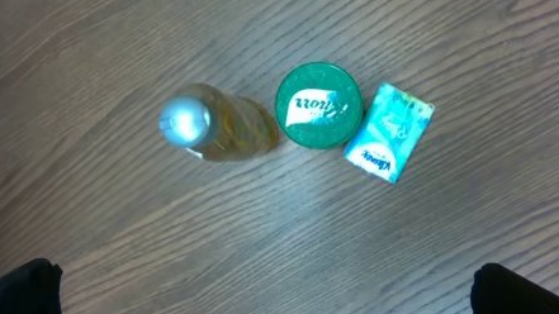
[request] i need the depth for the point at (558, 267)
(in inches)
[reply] 14.1 in
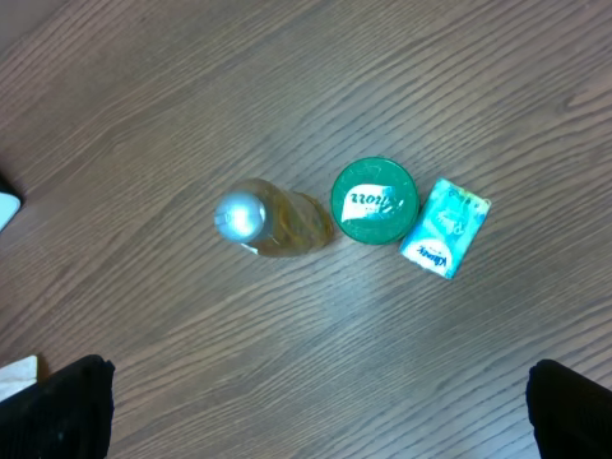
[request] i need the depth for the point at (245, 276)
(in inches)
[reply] 16.3 in
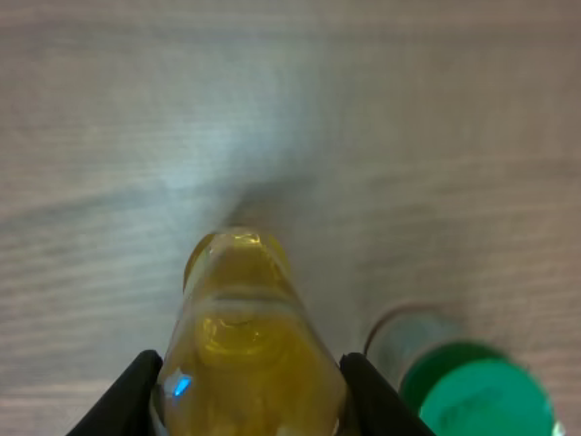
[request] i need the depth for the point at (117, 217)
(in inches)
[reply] 10.1 in
